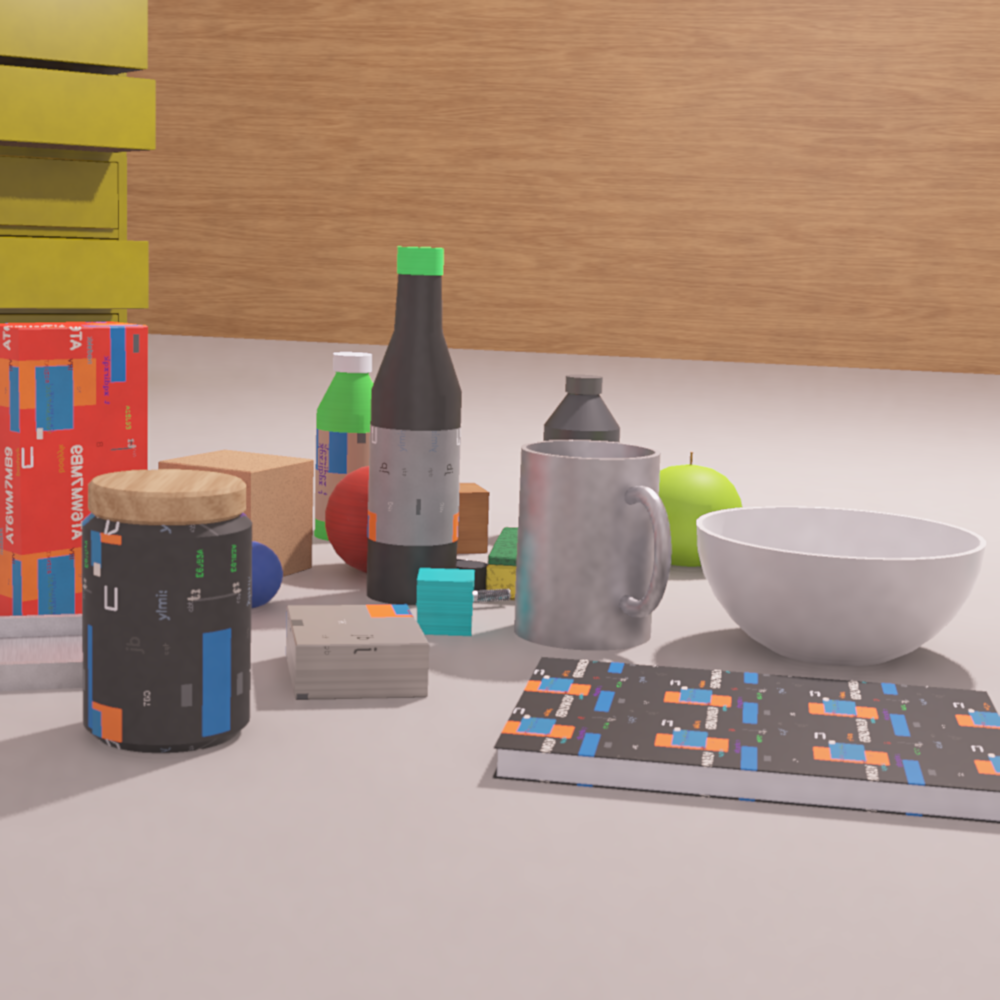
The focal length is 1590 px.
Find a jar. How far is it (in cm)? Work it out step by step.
Pixel: (166, 610)
Opposite edges: (166, 470), (166, 752)
Span in pixels = 752 - 470 = 282 px
Actual span ≈ 13.3 cm
Depth = focal length · actual span / span in pixels = 1590 · 13.3 / 282 = 75.0 cm
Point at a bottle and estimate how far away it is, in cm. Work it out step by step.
Pixel: (413, 439)
Opposite edges: (370, 425), (460, 427)
Span in pixels = √((460 - 370)² + (427 - 425)²) = 90 px
Actual span ≈ 5.8 cm
Depth = focal length · actual span / span in pixels = 1590 · 5.8 / 90 = 102.5 cm
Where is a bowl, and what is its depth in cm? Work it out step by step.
Pixel: (838, 590)
Opposite edges: (705, 575), (968, 597)
Span in pixels = √((968 - 705)² + (597 - 575)²) = 264 px
Actual span ≈ 14.9 cm
Depth = focal length · actual span / span in pixels = 1590 · 14.9 / 264 = 89.7 cm
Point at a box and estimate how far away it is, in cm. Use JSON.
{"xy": [356, 652], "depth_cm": 82.2}
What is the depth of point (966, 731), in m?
0.76
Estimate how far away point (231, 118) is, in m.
3.39
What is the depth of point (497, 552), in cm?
107.2
